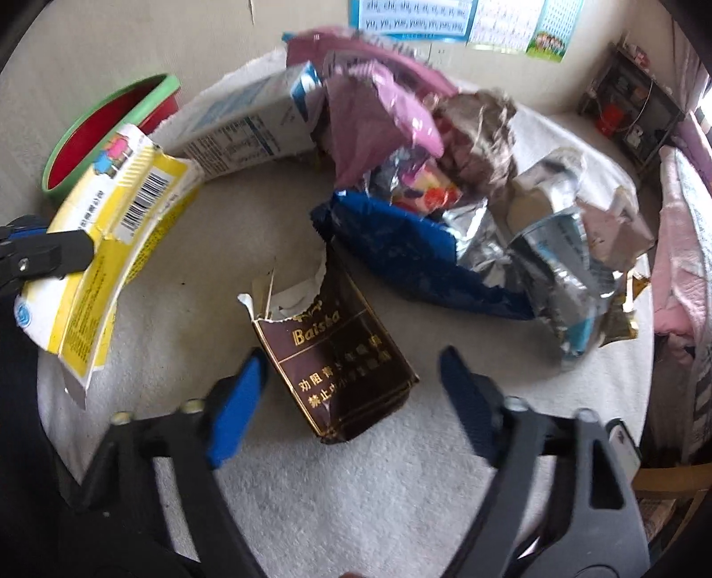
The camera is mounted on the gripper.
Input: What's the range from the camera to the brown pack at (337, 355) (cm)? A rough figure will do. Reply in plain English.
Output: The distance from the camera to the brown pack at (337, 355) is 11 cm.
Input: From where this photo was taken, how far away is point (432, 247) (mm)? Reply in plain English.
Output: The z-distance from the camera to point (432, 247) is 105 mm.
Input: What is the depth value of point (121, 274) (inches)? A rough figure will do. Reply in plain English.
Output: Point (121, 274) appears at a camera distance of 3 in.
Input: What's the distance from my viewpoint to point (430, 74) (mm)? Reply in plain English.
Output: In camera coordinates, point (430, 74) has a depth of 147 mm.
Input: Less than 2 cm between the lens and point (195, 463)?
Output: no
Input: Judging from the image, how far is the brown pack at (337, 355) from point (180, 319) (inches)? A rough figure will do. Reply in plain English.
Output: Straight-line distance, the brown pack at (337, 355) to point (180, 319): 4 in.
